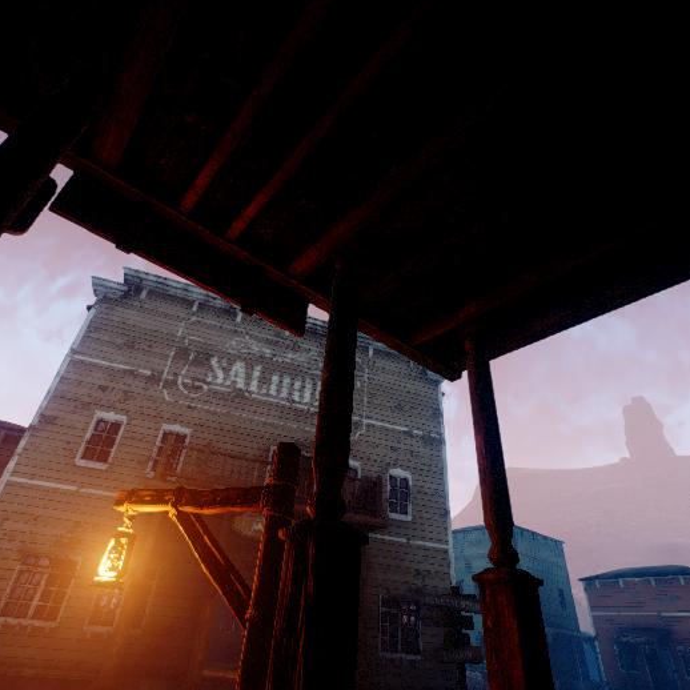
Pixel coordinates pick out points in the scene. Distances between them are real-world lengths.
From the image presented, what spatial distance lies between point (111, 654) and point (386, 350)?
43.5ft

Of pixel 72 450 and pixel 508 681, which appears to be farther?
pixel 72 450

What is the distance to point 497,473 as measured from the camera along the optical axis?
11.2 ft

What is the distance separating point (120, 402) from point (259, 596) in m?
12.9

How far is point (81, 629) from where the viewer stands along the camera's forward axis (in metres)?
10.8

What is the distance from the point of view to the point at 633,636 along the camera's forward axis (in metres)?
27.6

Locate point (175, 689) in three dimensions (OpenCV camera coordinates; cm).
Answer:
(-369, 747, 950)

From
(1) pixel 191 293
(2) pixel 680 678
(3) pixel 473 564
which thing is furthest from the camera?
(3) pixel 473 564

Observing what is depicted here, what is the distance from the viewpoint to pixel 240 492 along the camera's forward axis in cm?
329

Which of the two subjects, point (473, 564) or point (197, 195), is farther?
point (473, 564)

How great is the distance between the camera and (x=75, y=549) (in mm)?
11539

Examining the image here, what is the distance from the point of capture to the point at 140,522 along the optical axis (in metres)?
12.4

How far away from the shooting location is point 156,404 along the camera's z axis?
14.1 m

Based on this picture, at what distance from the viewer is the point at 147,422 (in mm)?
13768

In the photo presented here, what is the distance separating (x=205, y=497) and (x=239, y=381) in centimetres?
1252

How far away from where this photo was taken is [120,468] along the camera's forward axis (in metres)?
12.9

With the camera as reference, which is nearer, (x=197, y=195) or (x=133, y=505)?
(x=197, y=195)

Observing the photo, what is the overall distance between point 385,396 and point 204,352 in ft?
24.0

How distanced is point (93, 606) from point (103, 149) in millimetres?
12579

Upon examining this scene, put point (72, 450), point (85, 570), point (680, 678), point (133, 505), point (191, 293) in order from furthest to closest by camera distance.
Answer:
point (680, 678)
point (191, 293)
point (72, 450)
point (85, 570)
point (133, 505)

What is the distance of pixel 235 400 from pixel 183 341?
9.71 feet

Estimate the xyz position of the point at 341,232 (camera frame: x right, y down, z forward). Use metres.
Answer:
(-0.02, -0.85, 3.17)

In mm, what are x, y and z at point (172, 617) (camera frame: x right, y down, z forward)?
(-4589, 7232, 11562)
